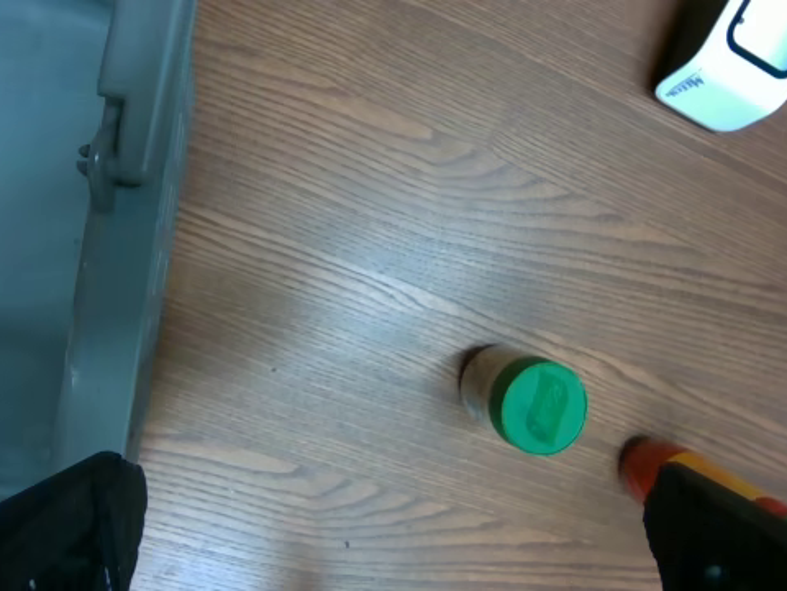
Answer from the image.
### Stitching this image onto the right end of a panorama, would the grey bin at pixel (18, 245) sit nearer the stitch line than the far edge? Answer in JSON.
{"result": "yes"}

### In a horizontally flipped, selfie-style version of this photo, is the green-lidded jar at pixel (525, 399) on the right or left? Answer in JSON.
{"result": "left"}

